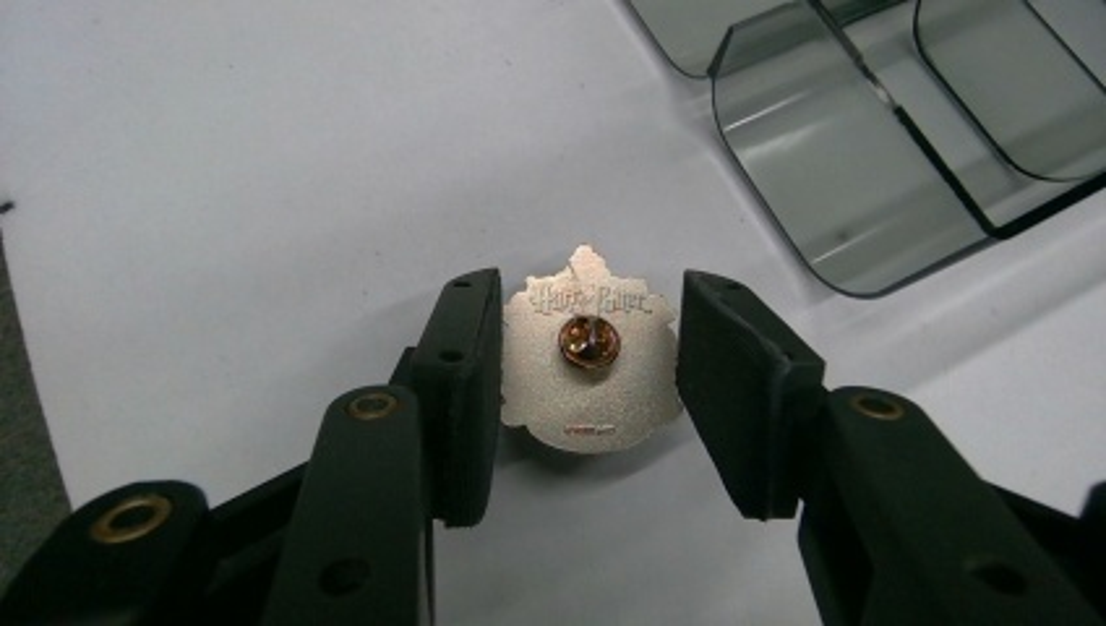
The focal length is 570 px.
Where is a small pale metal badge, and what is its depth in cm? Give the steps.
Location: (588, 337)
Edge pixels: (590, 249), (590, 452)
Size in pixels = 452 - 249 = 203 px
Real size ≈ 3.5 cm
Depth = focal length · real size / size in pixels = 570 · 3.5 / 203 = 9.8 cm
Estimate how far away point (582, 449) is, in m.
0.094
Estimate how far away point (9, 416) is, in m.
0.110
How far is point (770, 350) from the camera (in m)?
0.074
